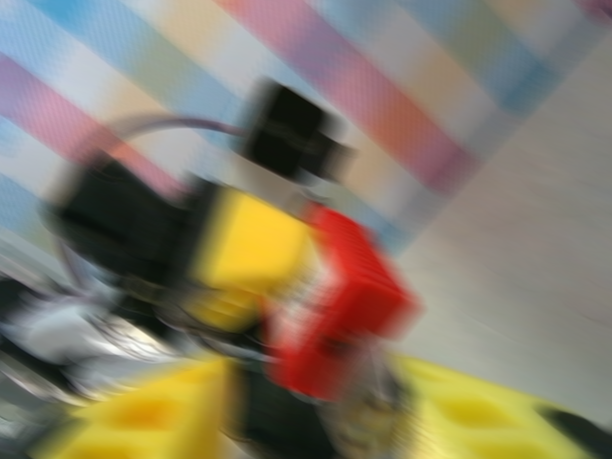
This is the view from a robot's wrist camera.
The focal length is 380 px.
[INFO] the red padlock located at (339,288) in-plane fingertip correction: right 1 centimeter and up 2 centimeters
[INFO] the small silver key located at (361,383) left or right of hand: right
